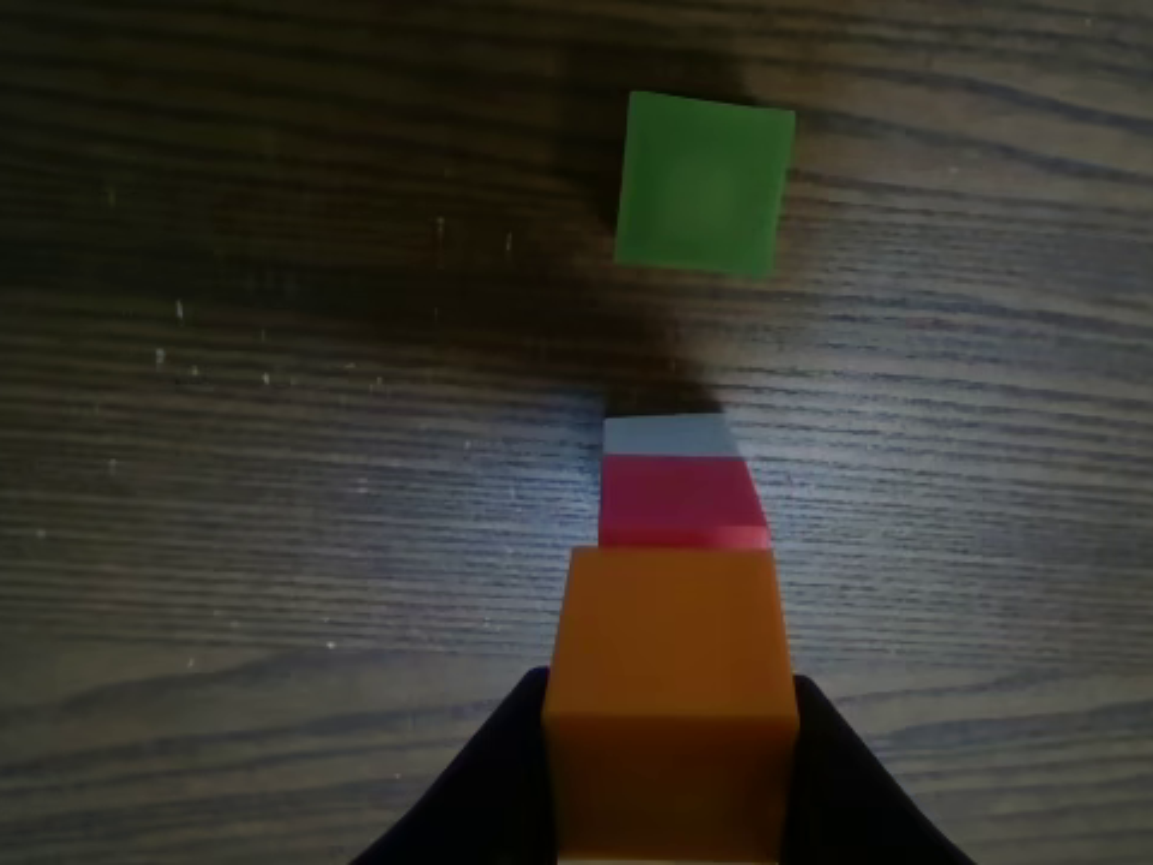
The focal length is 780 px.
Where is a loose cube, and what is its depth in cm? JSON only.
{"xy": [705, 181], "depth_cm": 12.2}
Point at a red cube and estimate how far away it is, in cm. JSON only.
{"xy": [680, 500], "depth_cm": 11.8}
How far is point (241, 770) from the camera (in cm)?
18.9
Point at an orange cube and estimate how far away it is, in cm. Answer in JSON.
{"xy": [671, 645], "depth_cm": 8.7}
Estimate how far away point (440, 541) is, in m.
0.171
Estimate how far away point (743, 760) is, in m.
0.079
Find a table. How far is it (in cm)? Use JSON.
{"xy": [1110, 484], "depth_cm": 17.5}
